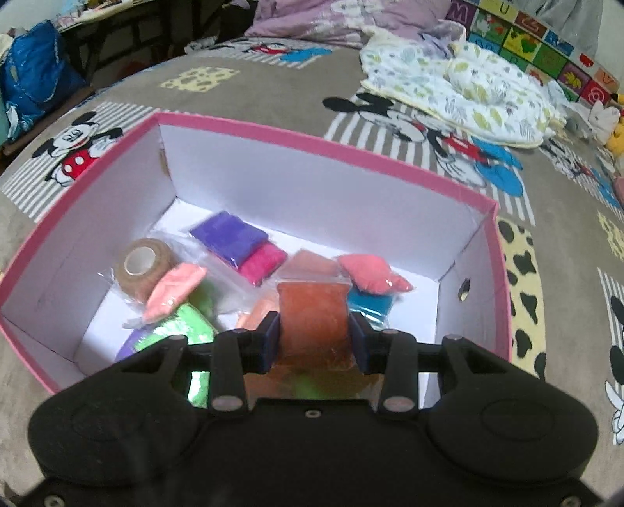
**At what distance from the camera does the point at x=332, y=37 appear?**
about 74.4 cm

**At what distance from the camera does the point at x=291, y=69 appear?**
about 56.9 cm

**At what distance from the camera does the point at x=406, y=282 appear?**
about 20.4 cm

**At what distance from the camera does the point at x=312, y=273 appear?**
about 22.3 cm

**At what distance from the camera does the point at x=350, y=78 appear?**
about 56.4 cm

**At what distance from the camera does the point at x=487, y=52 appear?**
about 54.3 cm

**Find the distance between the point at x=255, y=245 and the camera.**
about 23.4 cm

